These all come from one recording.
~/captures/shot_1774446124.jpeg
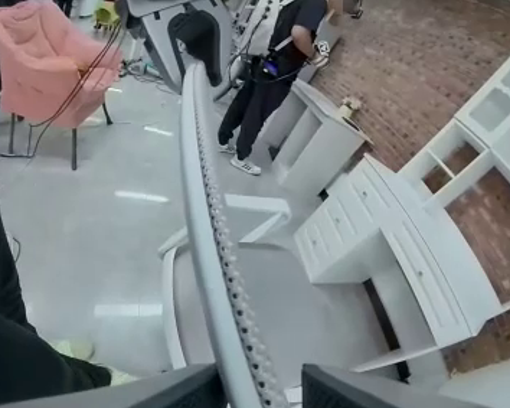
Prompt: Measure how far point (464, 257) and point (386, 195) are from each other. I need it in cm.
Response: 66

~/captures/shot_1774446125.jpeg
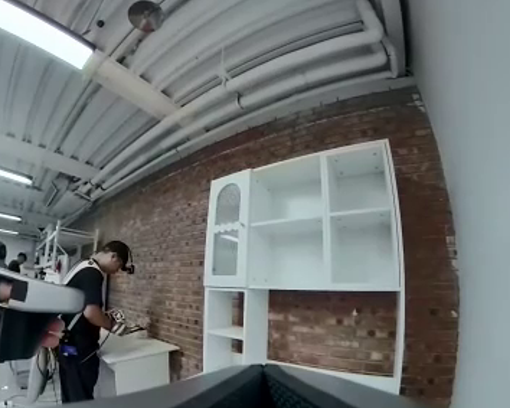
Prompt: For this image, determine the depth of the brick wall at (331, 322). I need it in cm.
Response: 100

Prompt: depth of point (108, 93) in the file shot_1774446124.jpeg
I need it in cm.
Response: 194

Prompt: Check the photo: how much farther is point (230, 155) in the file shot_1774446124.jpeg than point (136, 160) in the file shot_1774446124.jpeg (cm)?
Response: 59

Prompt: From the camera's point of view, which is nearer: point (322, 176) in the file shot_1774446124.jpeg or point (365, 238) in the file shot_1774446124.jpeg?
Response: point (365, 238) in the file shot_1774446124.jpeg

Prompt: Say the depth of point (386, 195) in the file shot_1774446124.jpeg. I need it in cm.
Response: 97

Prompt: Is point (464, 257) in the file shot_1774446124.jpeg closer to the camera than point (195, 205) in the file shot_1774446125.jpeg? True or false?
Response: true

